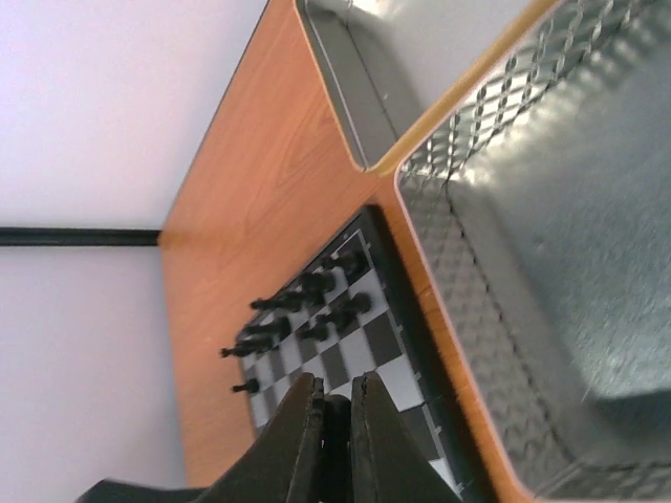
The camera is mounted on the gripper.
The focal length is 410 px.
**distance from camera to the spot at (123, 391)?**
Depth: 30.2 inches.

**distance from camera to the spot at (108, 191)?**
Depth: 29.4 inches.

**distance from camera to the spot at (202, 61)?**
Depth: 21.7 inches.

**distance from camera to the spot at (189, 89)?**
Depth: 23.2 inches.

